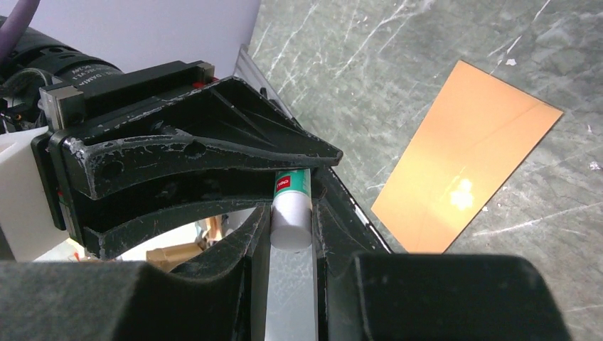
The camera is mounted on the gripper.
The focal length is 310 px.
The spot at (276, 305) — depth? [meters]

Approximately 0.684 meters

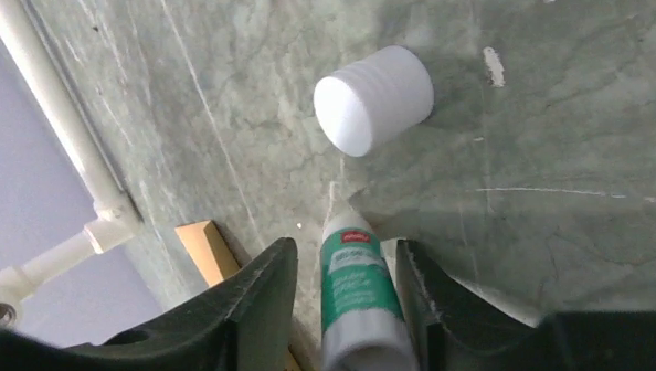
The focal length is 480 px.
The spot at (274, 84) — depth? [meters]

Approximately 0.165 meters

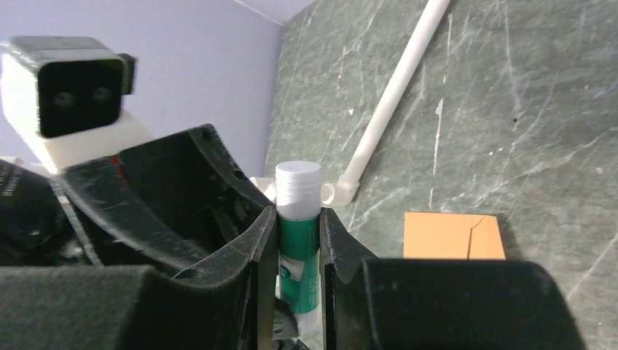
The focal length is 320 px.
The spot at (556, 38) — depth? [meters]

Approximately 0.304 meters

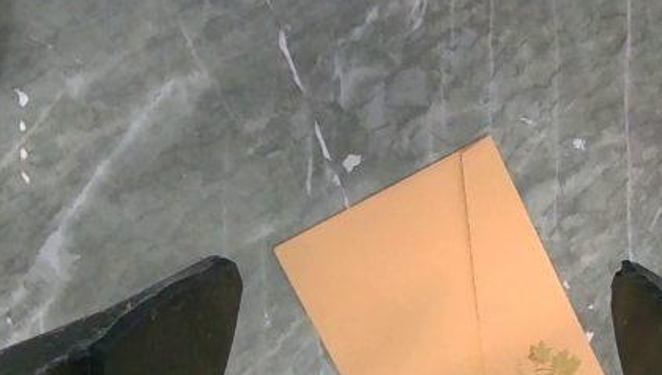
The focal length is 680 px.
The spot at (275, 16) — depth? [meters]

Approximately 0.298 meters

